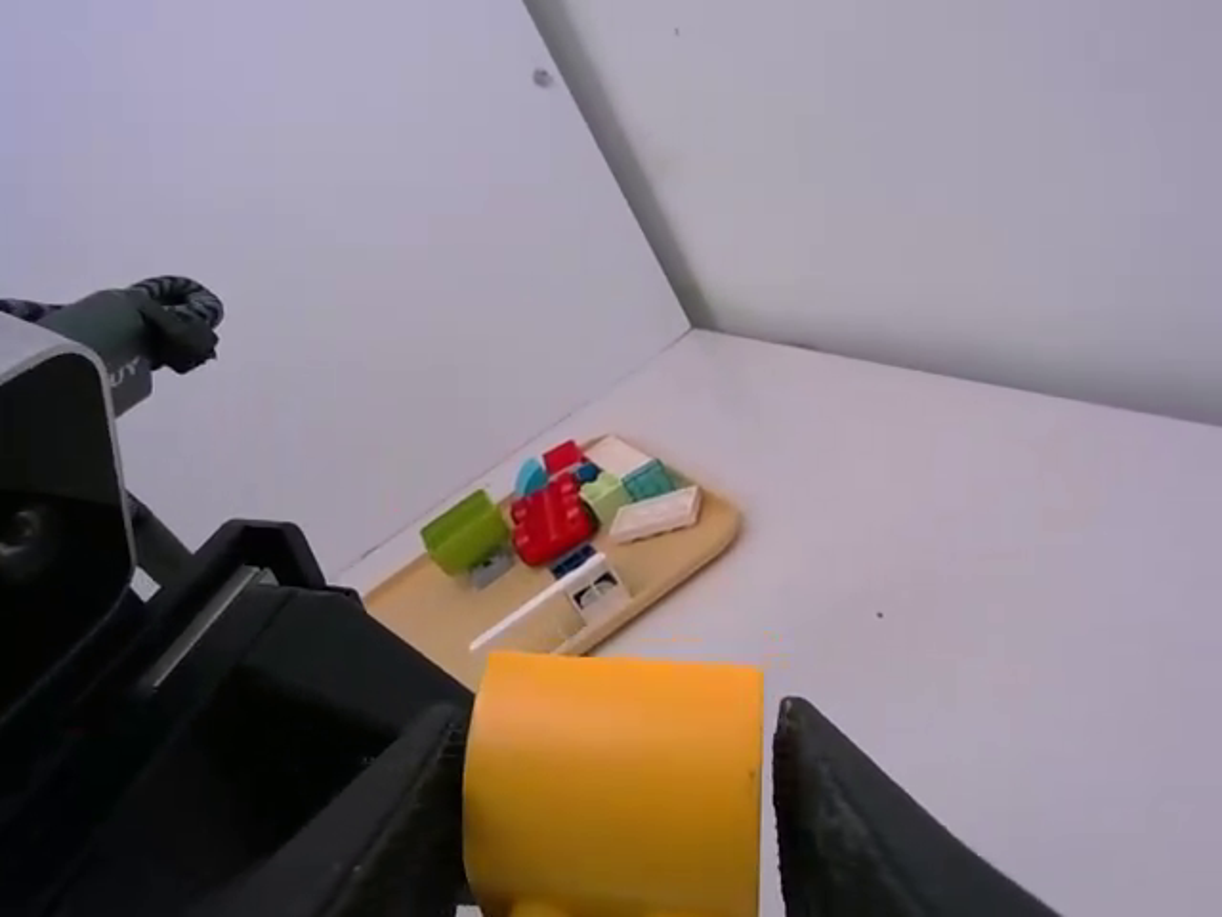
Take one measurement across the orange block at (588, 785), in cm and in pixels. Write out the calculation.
Physical size: about 3.1 cm
Endpoints: (464, 785), (760, 785)
Apparent size = 760 - 464 = 296 px
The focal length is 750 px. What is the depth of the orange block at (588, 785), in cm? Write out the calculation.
Depth = focal length * physical size / apparent size = 750 * 3.1 / 296 = 7.9 cm
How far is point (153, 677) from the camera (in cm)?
11.1
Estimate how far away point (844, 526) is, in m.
0.43
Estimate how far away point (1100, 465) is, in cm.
37.4
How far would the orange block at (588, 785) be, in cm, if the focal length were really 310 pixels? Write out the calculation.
Depth = focal length * physical size / apparent size = 310 * 3.1 / 296 = 3.2 cm
